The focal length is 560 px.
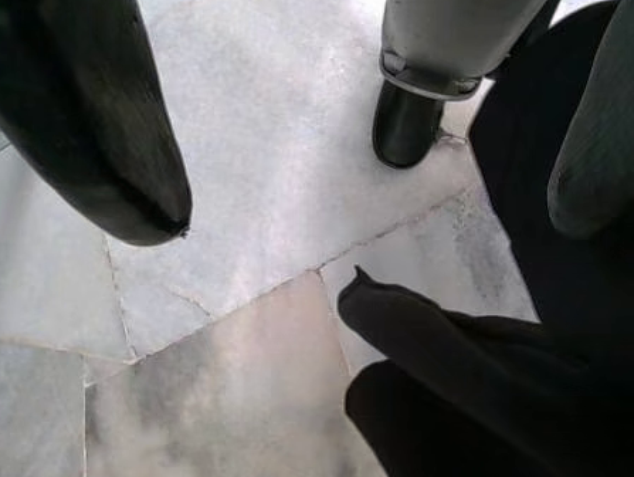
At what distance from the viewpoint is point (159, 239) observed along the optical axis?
0.10 meters

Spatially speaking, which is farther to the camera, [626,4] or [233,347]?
[233,347]

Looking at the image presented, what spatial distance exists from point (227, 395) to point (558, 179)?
566 millimetres

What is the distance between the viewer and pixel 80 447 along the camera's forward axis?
0.62m

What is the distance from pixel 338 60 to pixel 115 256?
321 mm

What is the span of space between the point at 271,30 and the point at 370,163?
179mm

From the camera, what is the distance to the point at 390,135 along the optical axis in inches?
22.62

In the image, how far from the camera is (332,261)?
0.61 meters

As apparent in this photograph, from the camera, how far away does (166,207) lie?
3.49 inches

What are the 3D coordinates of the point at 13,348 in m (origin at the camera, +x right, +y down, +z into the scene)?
(-0.328, 0.120, 0.624)

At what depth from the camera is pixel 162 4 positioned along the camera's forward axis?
2.069 feet

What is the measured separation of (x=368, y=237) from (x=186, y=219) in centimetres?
51.7

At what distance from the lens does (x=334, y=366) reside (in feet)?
1.99

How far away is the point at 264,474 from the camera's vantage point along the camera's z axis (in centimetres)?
60.9

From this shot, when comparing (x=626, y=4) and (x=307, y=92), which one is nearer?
(x=626, y=4)

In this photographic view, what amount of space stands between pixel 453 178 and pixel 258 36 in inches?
10.23

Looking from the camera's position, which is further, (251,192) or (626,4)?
(251,192)

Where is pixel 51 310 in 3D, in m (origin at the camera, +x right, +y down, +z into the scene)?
(-0.286, 0.078, 0.624)

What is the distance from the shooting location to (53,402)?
2.034ft

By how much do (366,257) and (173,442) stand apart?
0.961 ft

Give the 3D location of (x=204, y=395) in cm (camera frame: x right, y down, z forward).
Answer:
(-12.2, 17.2, 61.4)
